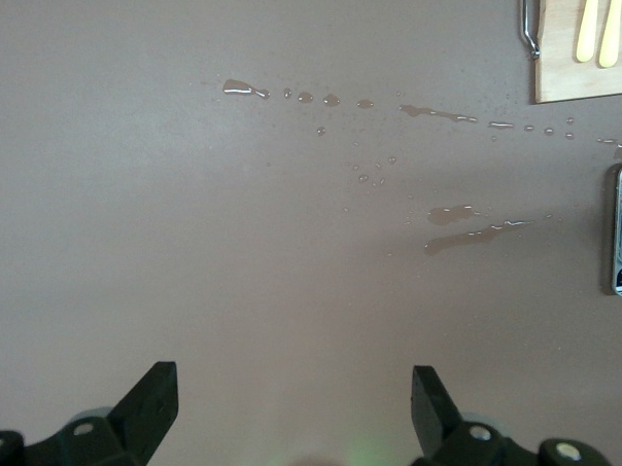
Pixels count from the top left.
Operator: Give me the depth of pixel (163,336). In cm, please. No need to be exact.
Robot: Close to 64 cm.
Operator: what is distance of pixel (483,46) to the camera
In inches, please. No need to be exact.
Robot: It's roughly 21 in from the lens.
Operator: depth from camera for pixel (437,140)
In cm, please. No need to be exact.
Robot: Roughly 56 cm from the viewpoint.
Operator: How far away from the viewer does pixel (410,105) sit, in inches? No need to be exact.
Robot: Its depth is about 22 in.
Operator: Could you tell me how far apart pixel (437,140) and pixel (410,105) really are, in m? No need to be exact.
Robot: My estimate is 0.06 m.
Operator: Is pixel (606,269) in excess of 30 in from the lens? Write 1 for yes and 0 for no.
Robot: 0
